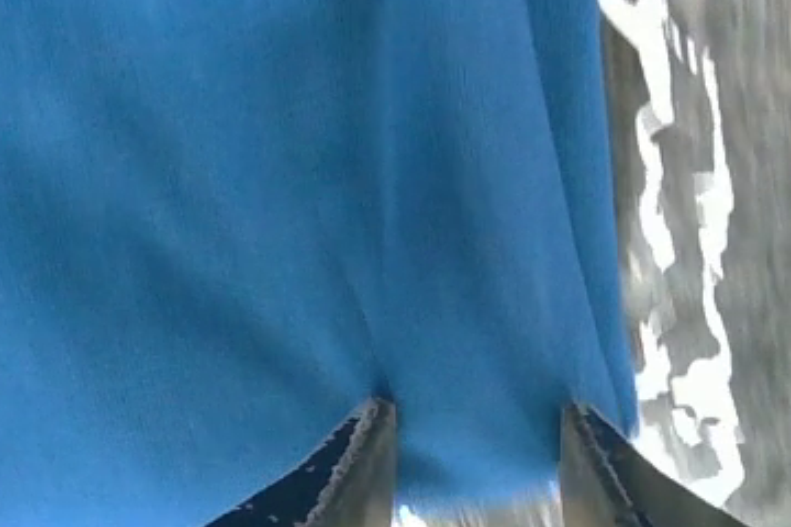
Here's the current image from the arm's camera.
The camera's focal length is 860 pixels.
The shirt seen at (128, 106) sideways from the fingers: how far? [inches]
left by 2.0 in
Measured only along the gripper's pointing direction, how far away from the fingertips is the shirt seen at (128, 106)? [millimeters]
23 mm
